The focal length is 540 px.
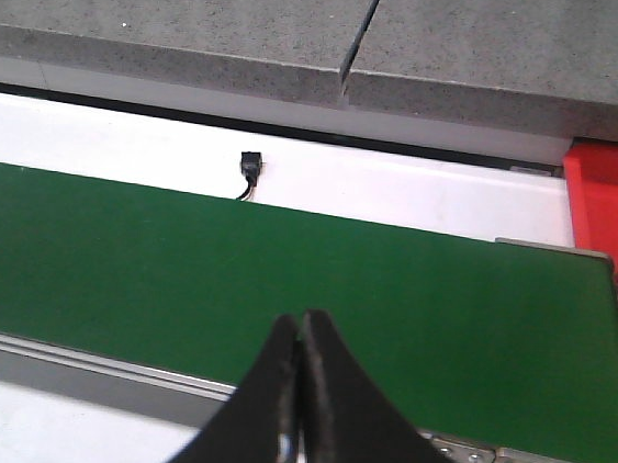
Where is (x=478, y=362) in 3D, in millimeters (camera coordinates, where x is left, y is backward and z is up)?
(-99, -326, -77)

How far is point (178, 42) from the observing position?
1.781ft

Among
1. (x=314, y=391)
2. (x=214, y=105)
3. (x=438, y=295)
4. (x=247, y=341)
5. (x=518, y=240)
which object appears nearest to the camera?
(x=314, y=391)

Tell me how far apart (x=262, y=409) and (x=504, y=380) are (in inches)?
10.79

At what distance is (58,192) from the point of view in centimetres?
42.7

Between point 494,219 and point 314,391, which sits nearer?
point 314,391

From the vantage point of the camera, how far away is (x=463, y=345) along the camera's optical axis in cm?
33.4

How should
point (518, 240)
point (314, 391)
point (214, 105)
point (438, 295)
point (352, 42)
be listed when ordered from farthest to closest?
point (214, 105) > point (352, 42) > point (518, 240) > point (438, 295) > point (314, 391)

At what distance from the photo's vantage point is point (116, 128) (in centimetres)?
60.0

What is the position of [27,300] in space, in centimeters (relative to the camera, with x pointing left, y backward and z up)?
(18.4, -35.5, -4.5)

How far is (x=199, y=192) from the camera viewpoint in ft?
1.732

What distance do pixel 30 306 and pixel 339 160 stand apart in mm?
321

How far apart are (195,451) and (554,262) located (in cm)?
35.7

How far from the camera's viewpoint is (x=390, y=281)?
366 millimetres

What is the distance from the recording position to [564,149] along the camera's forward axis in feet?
1.711

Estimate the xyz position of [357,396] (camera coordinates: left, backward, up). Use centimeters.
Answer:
(-0.7, -8.2, -2.5)

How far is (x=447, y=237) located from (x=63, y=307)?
0.265m

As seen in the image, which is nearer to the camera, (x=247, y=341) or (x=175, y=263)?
(x=247, y=341)

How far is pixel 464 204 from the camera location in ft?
1.680

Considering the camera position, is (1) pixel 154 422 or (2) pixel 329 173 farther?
(2) pixel 329 173

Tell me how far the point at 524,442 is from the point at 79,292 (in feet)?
0.925

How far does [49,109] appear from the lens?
2.064 feet

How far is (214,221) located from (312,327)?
0.307 meters
